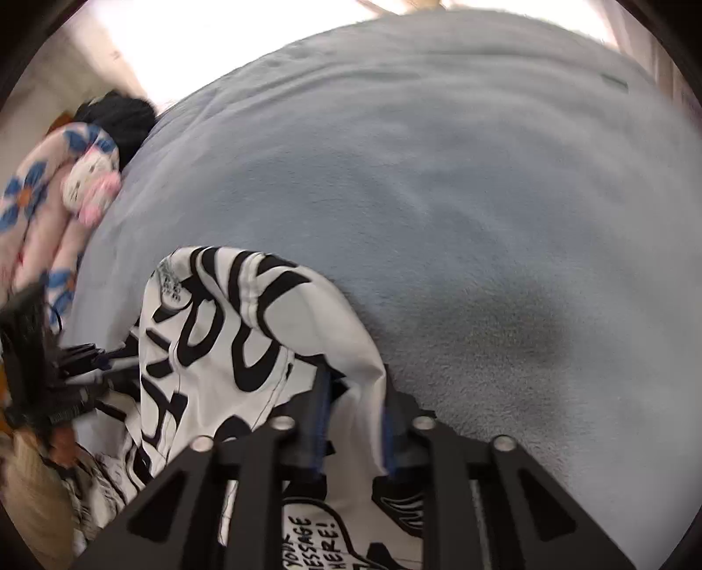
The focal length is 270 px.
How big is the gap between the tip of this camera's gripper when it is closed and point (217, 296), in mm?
86

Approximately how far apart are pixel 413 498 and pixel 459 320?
70 millimetres

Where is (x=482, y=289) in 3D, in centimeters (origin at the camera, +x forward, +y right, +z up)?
(9.8, 5.2, 0.5)

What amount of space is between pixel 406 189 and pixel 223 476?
140 millimetres

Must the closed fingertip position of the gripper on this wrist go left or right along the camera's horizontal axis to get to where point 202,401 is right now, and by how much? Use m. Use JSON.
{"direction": "left", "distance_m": 0.080}

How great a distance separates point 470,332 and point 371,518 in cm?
8.4

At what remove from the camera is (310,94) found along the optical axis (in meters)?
0.19

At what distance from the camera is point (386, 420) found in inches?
3.15

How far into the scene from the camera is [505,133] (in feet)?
0.38

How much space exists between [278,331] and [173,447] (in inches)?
3.92

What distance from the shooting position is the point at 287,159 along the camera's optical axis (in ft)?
0.52

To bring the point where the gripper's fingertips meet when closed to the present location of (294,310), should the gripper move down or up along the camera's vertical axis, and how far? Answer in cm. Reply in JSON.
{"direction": "up", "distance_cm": 3.3}

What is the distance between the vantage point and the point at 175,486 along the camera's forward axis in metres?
0.05

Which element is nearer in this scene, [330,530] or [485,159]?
[330,530]

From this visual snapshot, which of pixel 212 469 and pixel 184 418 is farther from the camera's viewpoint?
pixel 184 418

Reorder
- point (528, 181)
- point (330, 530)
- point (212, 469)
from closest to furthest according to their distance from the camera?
point (212, 469)
point (330, 530)
point (528, 181)

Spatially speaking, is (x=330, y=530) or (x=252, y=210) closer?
(x=330, y=530)

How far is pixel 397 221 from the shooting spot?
11.8 centimetres

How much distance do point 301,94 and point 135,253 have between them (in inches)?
9.20

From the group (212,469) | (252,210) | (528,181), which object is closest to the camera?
(212,469)

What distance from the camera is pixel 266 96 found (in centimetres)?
22.9

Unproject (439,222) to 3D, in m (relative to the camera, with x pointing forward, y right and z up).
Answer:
(0.111, 0.039, 0.035)

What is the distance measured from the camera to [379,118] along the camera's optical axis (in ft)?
0.48

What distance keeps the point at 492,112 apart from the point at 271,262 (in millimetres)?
162

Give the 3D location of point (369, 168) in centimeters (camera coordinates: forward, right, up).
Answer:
(13.3, 1.0, 7.2)

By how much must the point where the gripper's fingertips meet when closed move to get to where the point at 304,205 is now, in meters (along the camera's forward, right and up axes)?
(0.010, -0.027, 0.089)

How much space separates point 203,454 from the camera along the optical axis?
0.06m
